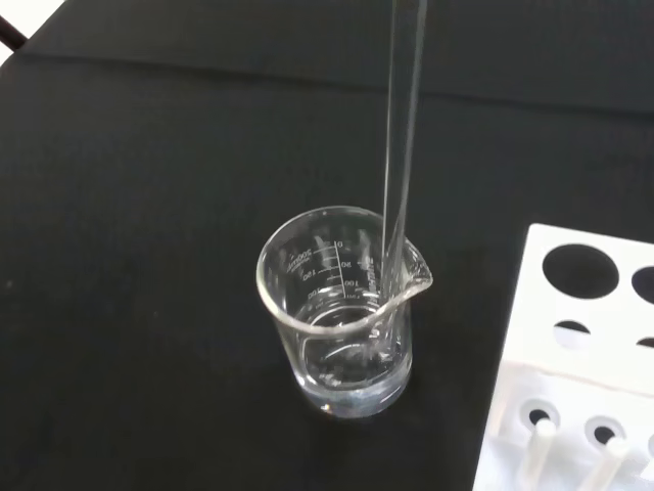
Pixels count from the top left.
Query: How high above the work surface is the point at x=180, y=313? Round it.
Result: 0 centimetres
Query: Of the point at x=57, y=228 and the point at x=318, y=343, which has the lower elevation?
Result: The point at x=57, y=228
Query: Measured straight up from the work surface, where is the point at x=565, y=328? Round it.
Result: 8 centimetres
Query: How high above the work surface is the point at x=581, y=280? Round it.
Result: 8 centimetres
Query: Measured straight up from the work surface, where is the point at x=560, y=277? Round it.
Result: 8 centimetres
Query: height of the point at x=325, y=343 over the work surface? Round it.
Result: 8 centimetres
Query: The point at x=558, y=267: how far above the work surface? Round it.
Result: 8 centimetres
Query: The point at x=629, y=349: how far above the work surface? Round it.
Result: 8 centimetres
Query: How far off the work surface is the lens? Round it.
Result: 31 centimetres
